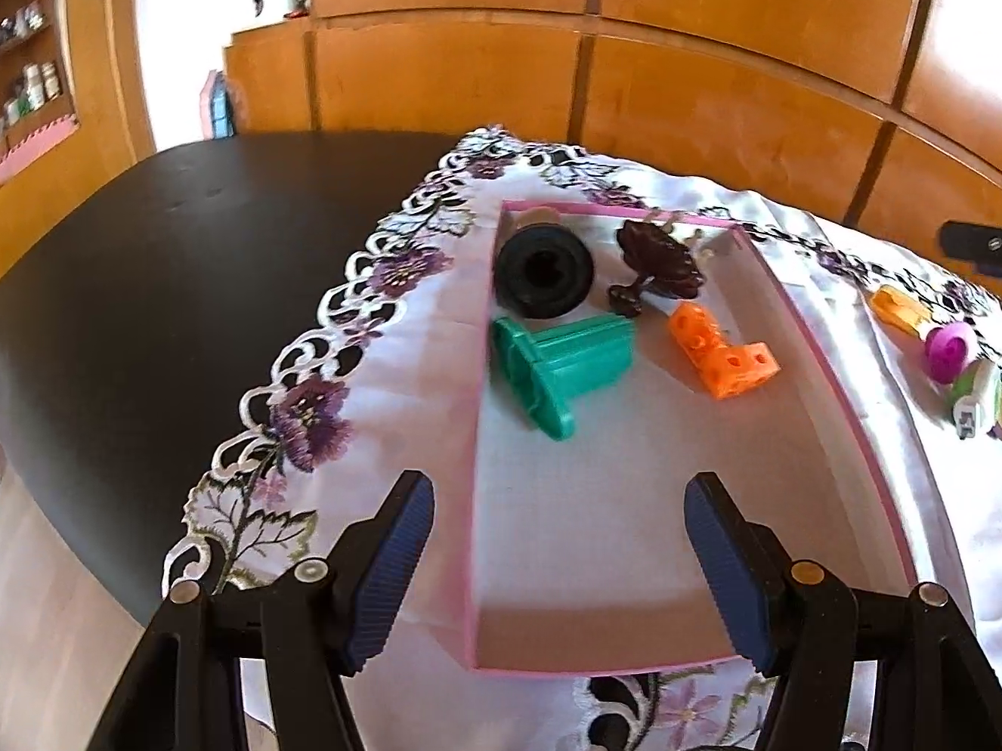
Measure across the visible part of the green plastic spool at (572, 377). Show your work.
Real size ≈ 5.9 cm
Opposite edges: (505, 379), (622, 376)
Size in the image = √((622 − 505)² + (379 − 376)²) = 117 px
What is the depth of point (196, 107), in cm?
60.3
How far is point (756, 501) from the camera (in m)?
0.205
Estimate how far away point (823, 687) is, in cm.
4.5
